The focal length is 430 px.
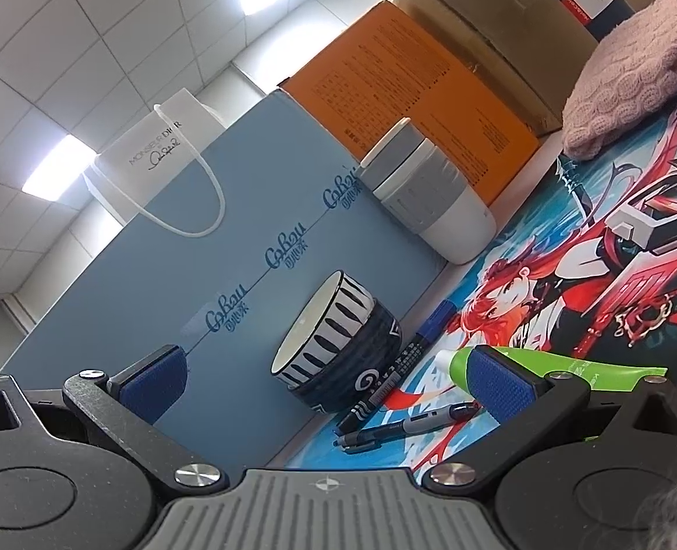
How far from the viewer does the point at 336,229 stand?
17.61 inches

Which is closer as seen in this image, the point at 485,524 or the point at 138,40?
the point at 485,524

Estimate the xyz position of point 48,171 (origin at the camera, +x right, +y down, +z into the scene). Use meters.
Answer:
(-2.220, -0.761, 2.729)

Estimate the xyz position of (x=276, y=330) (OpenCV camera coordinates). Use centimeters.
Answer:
(-6.1, 5.5, 42.7)

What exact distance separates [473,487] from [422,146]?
0.38 m

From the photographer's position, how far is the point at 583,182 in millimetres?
316

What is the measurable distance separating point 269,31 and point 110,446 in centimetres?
461.4

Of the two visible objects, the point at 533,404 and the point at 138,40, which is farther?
the point at 138,40

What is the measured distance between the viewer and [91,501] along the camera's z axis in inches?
1.78

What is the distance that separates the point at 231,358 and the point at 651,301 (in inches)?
14.21

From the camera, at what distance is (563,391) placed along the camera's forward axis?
83 mm

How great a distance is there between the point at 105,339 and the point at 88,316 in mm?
29

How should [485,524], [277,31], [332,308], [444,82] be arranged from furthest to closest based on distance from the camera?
[277,31], [444,82], [332,308], [485,524]

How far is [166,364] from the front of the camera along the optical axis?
0.396 feet

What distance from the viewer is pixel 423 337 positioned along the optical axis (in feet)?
1.11

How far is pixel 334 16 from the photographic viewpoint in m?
3.96

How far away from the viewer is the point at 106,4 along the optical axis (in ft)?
6.18
